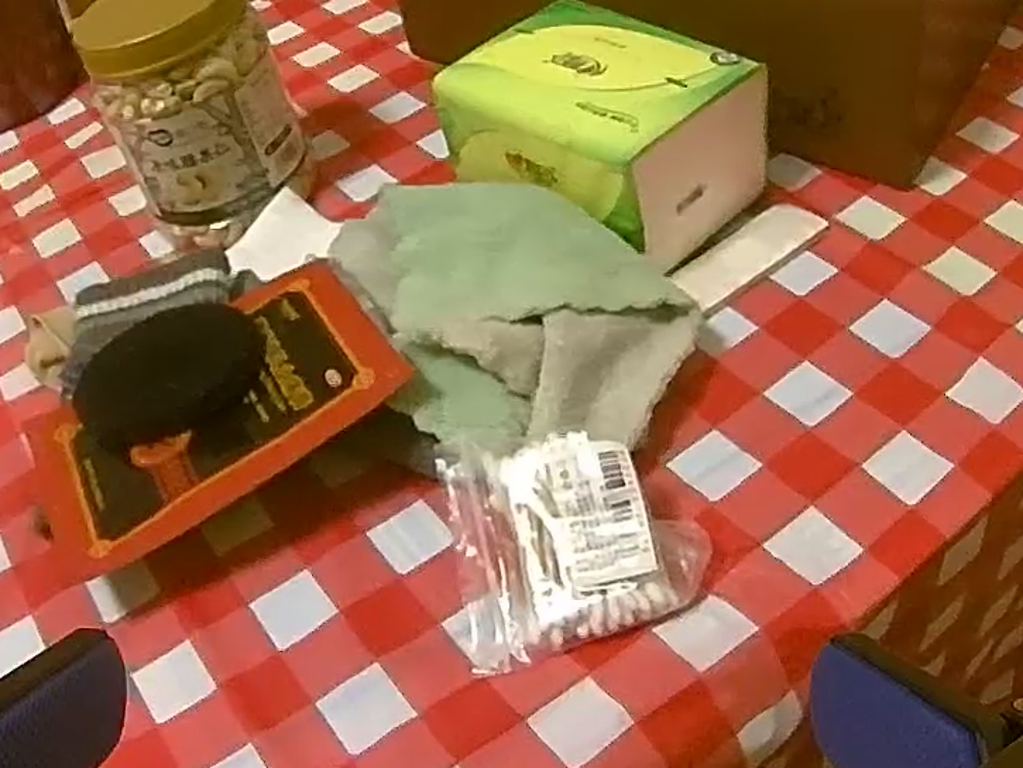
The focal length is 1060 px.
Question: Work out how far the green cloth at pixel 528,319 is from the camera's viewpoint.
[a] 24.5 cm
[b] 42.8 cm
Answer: b

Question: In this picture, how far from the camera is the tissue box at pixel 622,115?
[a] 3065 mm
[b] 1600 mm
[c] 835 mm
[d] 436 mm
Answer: d

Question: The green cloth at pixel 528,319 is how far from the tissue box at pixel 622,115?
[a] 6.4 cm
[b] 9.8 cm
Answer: b

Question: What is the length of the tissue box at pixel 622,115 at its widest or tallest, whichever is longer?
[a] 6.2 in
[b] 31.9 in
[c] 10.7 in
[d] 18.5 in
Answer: a

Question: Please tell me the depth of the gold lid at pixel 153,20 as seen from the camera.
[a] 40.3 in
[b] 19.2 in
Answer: b

